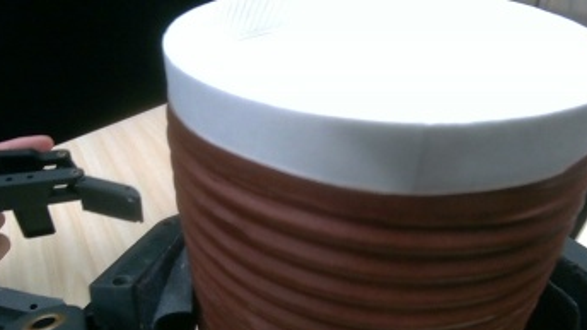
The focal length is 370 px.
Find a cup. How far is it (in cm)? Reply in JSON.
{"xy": [388, 125], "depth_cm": 3.7}
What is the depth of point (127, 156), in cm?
42.8
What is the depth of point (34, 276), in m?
0.311
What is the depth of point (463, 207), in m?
0.043
